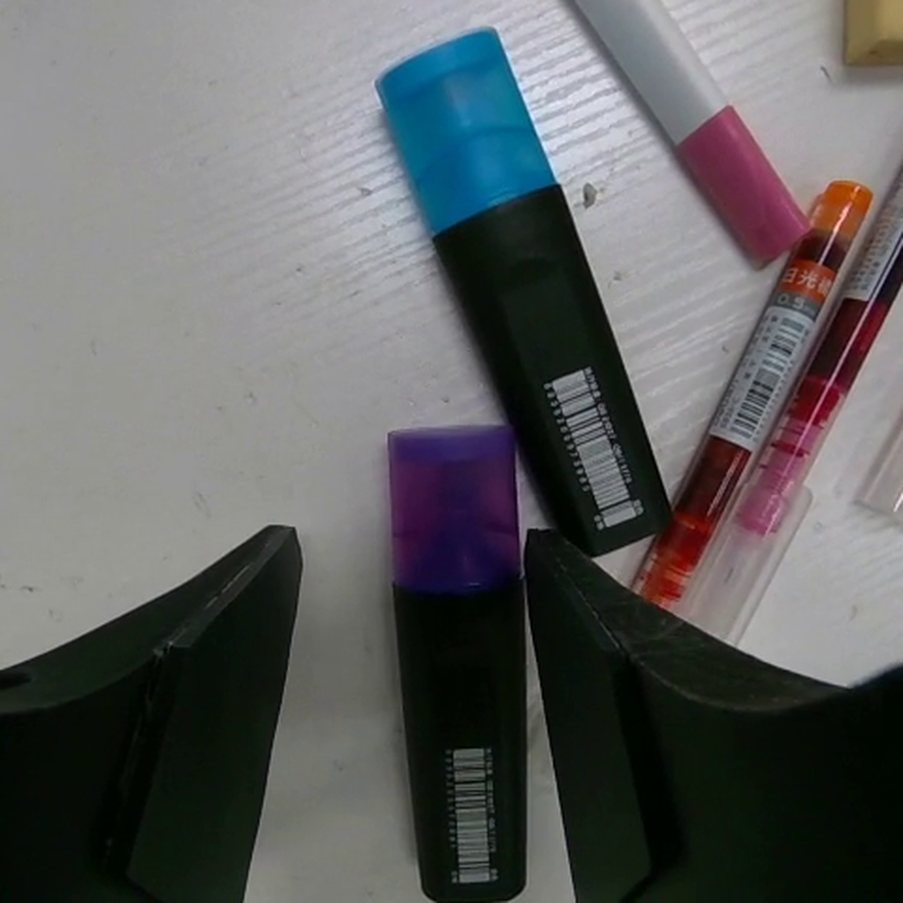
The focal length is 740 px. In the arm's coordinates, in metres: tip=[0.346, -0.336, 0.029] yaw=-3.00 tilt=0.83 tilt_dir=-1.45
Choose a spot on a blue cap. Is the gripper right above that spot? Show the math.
Blue cap: at (471, 132)
Where the gripper would land: (409, 542)
Offset right in the picture ≈ 0.013 m
Offset up in the picture ≈ 0.079 m
Picture right, in the arm's axes = (cos(yaw), sin(yaw)) = (cos(-3.00), sin(-3.00)) = (-0.990, -0.141)
Picture up, in the arm's axes = (-sin(yaw), cos(yaw)) = (0.141, -0.990)
Move = offset right × picture right + offset up × picture up = 0.013 × (-0.990, -0.141) + 0.079 × (0.141, -0.990) = (-0.002, -0.080) m
Target = tip + move = (0.346, -0.336) + (-0.002, -0.080) = (0.344, -0.416) m
Length of the move = √((-0.002)² + (-0.080)²) = 0.080 m
Lined up (within 0.02 m)? 0.080 ≥ 0.02, so no
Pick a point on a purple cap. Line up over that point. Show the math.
Purple cap: at (456, 508)
Where the gripper would land: (409, 542)
Offset right in the picture ≈ 0.010 m
Offset up in the picture ≈ 0.007 m
Picture right, in the arm's axes = (cos(yaw), sin(yaw)) = (cos(-3.00), sin(-3.00)) = (-0.990, -0.141)
Picture up, in the arm's axes = (-sin(yaw), cos(yaw)) = (0.141, -0.990)
Move = offset right × picture right + offset up × picture up = 0.010 × (-0.990, -0.141) + 0.007 × (0.141, -0.990) = (-0.009, -0.008) m
Target = tip + move = (0.346, -0.336) + (-0.009, -0.008) = (0.337, -0.344) m
Length of the move = √((-0.009)² + (-0.008)²) = 0.012 m
Lined up before moving (within 0.02 m)? 0.012 < 0.02, so yes
